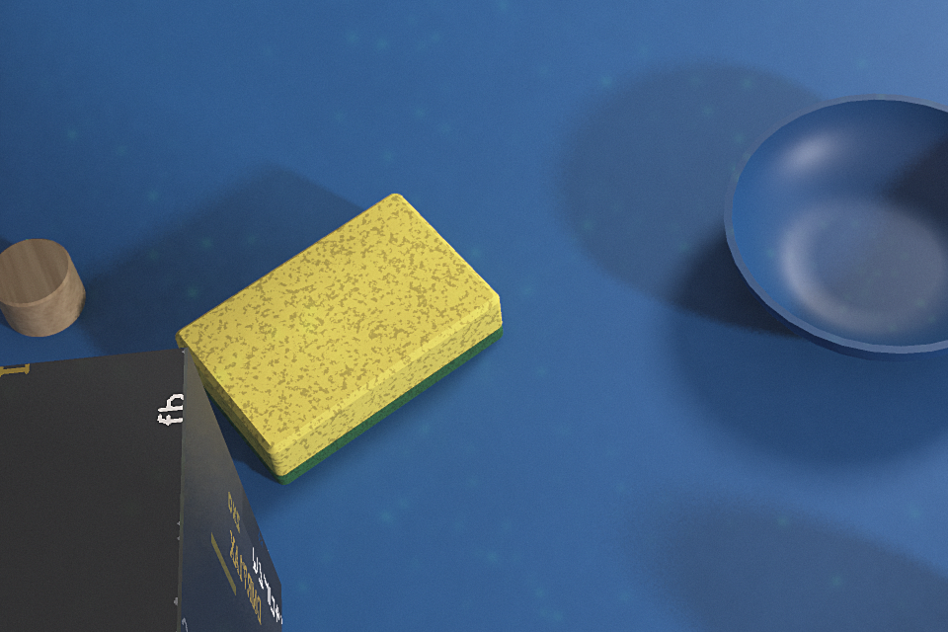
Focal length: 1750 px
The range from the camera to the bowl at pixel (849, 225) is 66.9 cm.
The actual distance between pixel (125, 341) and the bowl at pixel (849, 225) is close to 28.1 cm.
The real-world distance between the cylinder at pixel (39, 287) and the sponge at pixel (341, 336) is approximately 12.0 cm.
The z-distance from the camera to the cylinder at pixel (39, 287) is 65.9 cm.
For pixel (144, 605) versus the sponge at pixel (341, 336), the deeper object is the sponge at pixel (341, 336).
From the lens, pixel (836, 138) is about 67.6 cm away.
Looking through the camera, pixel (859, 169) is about 67.8 cm away.
